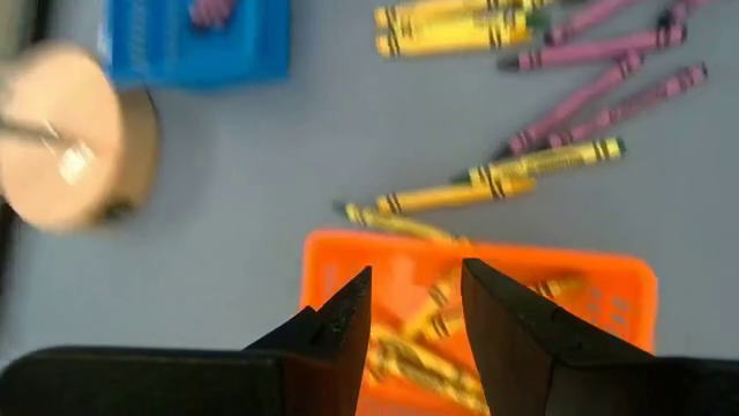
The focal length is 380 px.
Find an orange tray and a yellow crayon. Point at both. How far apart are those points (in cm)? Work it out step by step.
Orange tray: pixel (409, 261), depth ≈ 23.1 cm
Yellow crayon: pixel (453, 195), depth ≈ 21.8 cm
Gap across the image ≈ 4.7 cm
Depth gap = 23.1 − 21.8 = 1.3 cm
Straight-line distance = √(gap across the image² + depth gap²) = √(4.7² + 1.3²) = 4.9 cm
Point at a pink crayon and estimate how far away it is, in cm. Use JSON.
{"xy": [691, 76], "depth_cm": 18.7}
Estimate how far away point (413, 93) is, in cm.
23.5
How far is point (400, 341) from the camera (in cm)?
21.8
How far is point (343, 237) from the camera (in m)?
0.186
